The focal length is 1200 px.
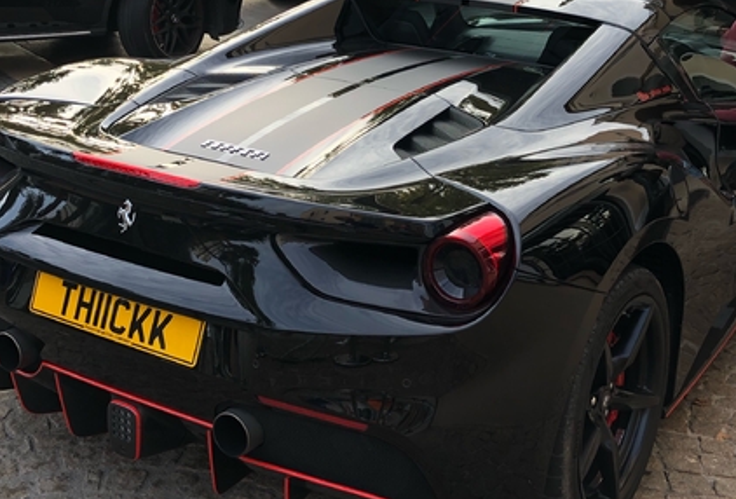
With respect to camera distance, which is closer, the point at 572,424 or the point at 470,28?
the point at 572,424

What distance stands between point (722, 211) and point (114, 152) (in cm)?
186

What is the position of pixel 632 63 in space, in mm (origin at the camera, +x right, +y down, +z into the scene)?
(781, -549, 3536)

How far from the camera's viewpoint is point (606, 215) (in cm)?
296

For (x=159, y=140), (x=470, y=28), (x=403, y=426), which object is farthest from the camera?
(x=470, y=28)

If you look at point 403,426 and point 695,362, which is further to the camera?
point 695,362

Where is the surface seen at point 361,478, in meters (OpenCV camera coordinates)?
(-0.01, 0.52, 2.73)

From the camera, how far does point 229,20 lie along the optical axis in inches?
357

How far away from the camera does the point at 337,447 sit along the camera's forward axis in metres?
2.71

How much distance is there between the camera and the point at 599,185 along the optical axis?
2.98 meters

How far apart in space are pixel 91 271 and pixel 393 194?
763 mm

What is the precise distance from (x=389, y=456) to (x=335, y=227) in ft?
1.74

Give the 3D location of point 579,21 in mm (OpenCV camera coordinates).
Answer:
(646, -694, 3643)

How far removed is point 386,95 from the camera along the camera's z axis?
11.3 ft

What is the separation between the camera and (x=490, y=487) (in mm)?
2759

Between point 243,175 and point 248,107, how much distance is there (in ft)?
2.00

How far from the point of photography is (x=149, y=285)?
2.82 m

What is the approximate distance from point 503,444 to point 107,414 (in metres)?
1.01

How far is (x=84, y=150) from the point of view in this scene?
2.98m

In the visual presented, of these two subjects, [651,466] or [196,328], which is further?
[651,466]

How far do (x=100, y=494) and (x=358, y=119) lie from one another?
1.26 m

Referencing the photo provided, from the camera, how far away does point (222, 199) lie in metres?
2.72

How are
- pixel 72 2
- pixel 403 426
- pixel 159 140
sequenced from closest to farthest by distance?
1. pixel 403 426
2. pixel 159 140
3. pixel 72 2
